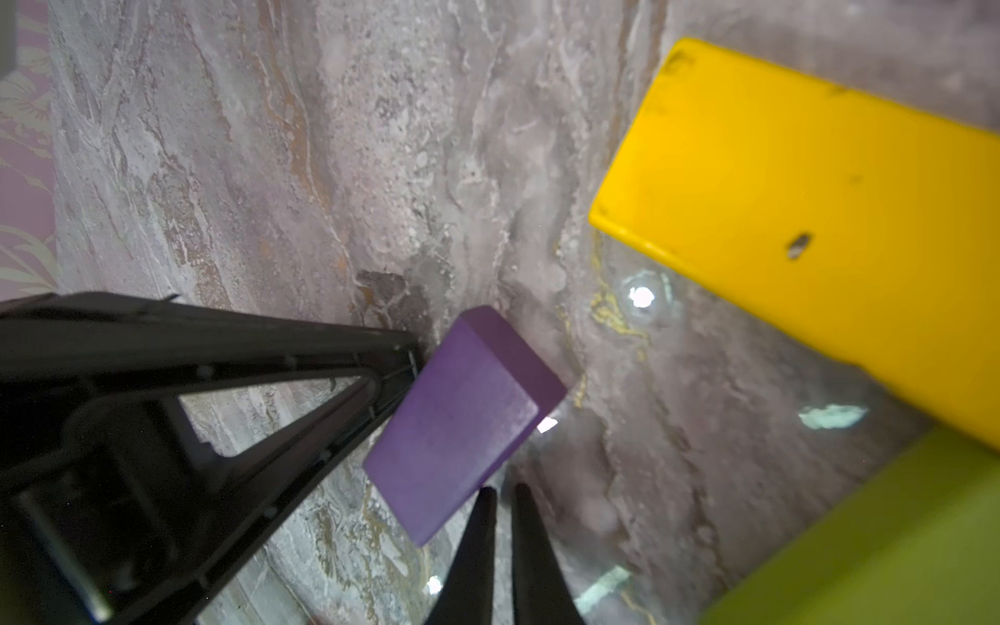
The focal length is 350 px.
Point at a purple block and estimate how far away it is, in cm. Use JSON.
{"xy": [484, 391], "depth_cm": 8.0}
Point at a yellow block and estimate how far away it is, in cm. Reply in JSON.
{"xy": [765, 159], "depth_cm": 5.1}
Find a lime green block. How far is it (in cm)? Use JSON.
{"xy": [897, 558], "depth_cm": 5.0}
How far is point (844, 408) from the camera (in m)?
0.062
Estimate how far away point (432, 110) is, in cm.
9.5
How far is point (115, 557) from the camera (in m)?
0.067
